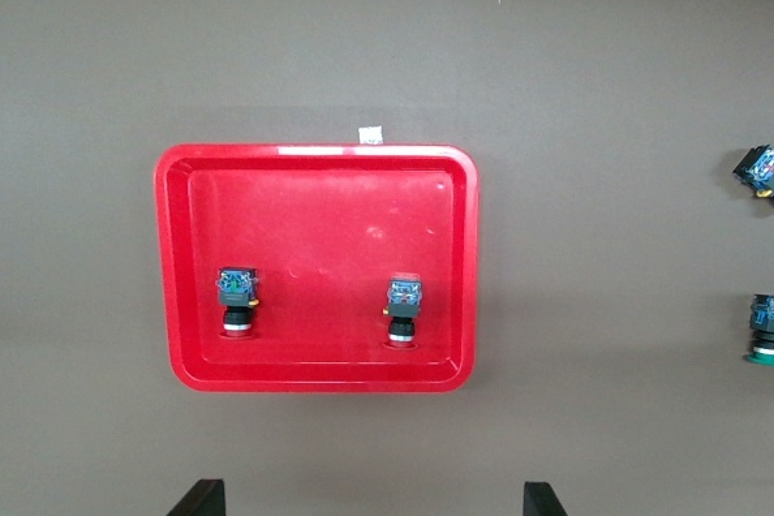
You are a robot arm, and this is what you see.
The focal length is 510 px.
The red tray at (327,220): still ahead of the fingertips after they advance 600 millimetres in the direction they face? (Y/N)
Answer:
N.
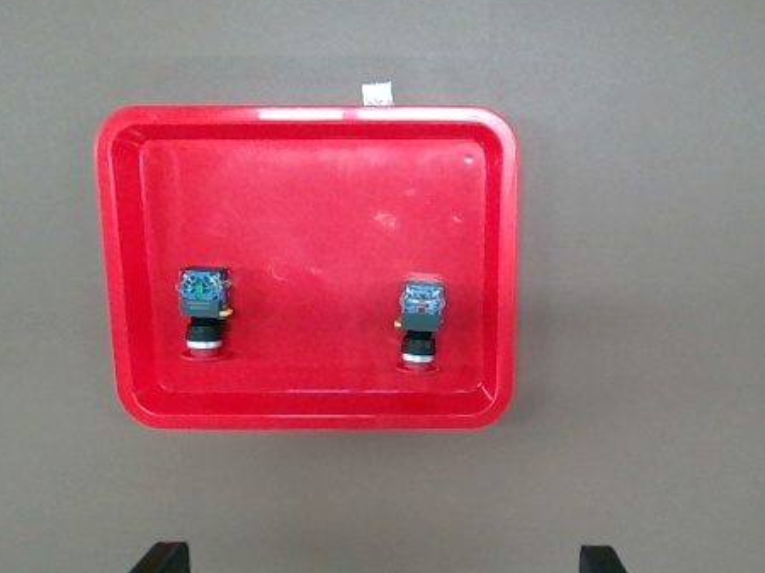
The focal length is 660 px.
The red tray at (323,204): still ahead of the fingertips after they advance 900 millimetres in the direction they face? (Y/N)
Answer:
N.
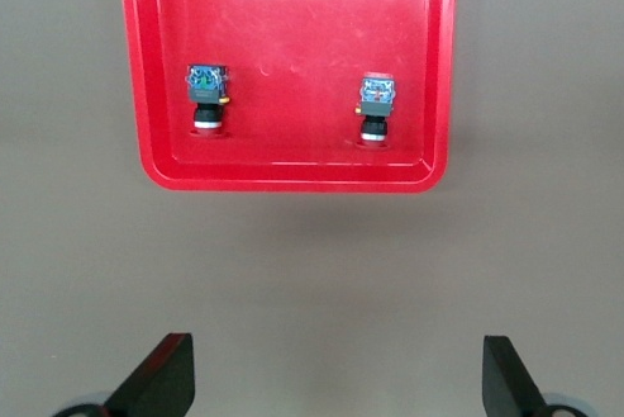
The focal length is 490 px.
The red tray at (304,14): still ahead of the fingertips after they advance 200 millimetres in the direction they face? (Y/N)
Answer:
Y.
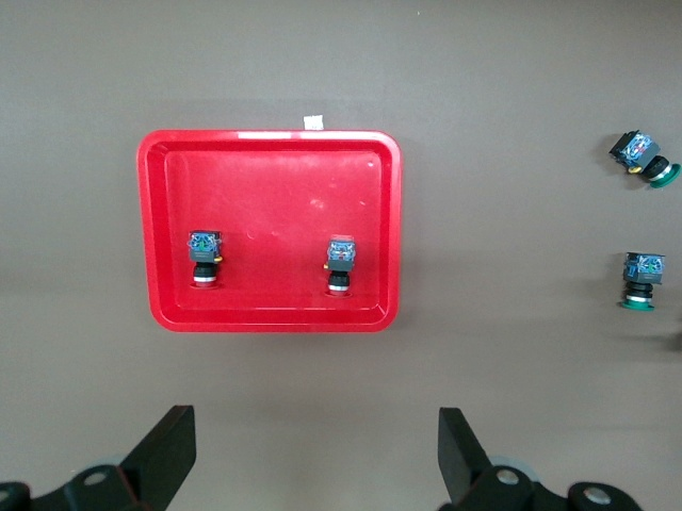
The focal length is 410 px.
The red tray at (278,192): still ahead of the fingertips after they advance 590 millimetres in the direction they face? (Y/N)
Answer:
N.
